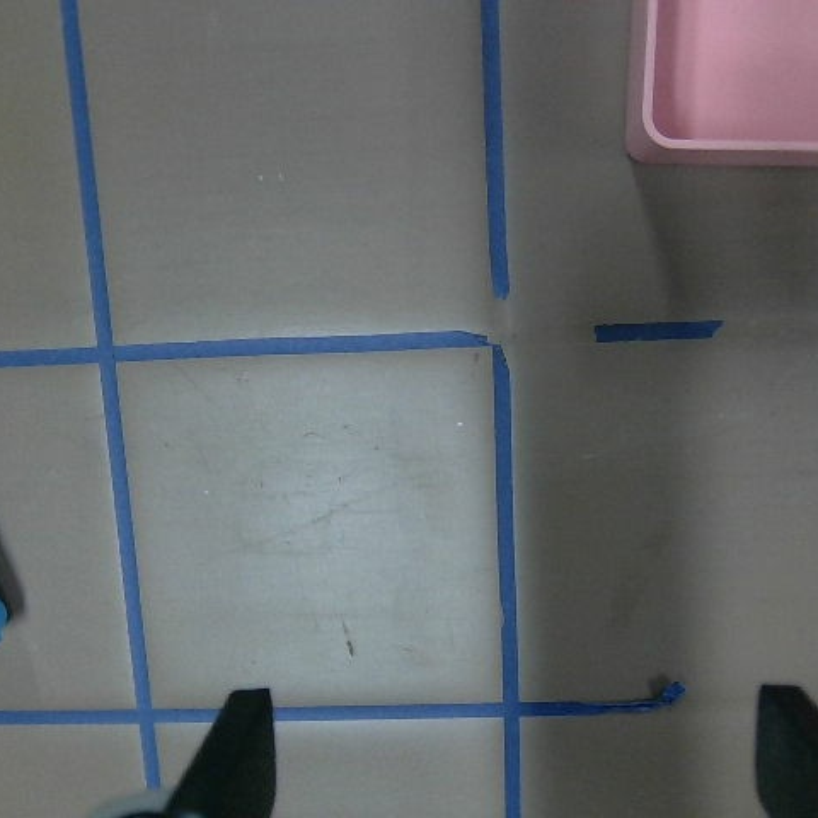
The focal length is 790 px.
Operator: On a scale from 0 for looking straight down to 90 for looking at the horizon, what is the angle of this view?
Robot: about 11°
